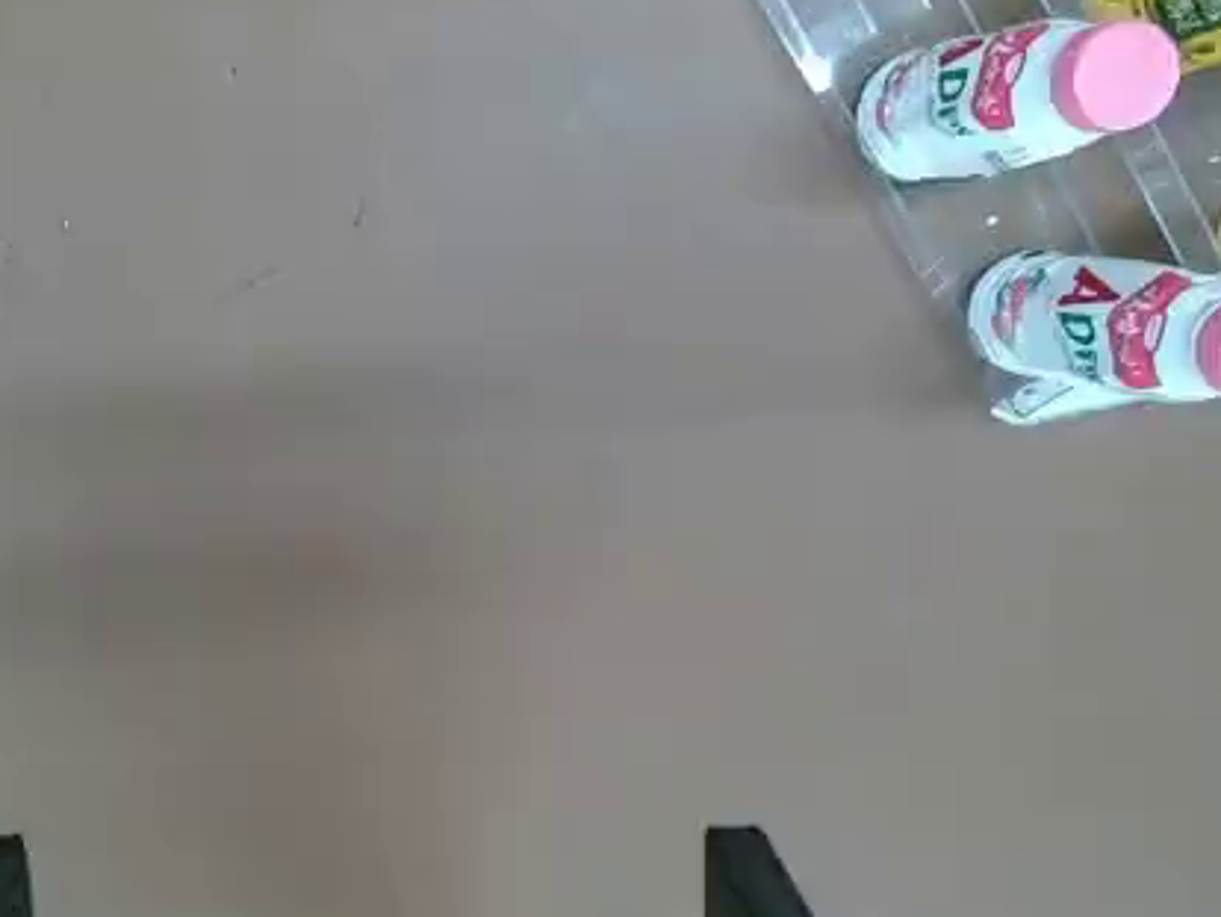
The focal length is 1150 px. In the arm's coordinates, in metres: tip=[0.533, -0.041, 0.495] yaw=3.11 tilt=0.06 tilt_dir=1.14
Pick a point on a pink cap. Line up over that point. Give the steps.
Pink cap: at (1116, 72)
Going straight down, the gripper lands at: (449, 384)
Offset right in the picture ≈ 0.249 m
Offset up in the picture ≈ 0.139 m
Picture right, in the arm's axes = (cos(yaw), sin(yaw)) = (cos(3.11), sin(3.11)) = (-1.000, 0.032)
Picture up, in the arm's axes = (-sin(yaw), cos(yaw)) = (-0.032, -1.000)
Move = offset right · picture right + offset up · picture up = 0.249 · (-1.000, 0.032) + 0.139 · (-0.032, -1.000) = (-0.253, -0.131) m
Goal = tip + move = (0.533, -0.041) + (-0.253, -0.131) = (0.280, -0.172) m
Length of the move = √((-0.253)² + (-0.131)²) = 0.285 m
Already lined up (within 0.02 m)? 0.285 ≥ 0.02, so no
